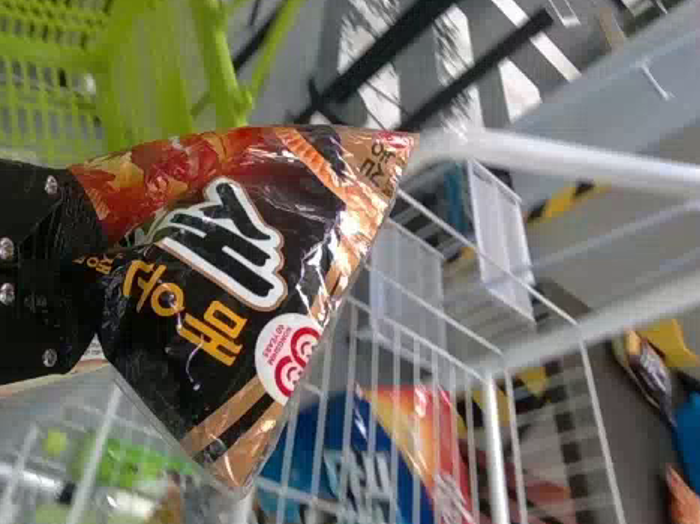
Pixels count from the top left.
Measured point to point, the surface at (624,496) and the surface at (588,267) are 0.82 meters apart.
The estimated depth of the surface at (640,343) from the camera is 1.29 meters.
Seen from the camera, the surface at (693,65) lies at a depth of 1.76 meters.
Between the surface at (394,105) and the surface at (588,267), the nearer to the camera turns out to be the surface at (588,267).
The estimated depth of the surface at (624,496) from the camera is 1.05 meters.
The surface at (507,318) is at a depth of 1.71 meters.
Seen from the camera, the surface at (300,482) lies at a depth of 0.48 meters.
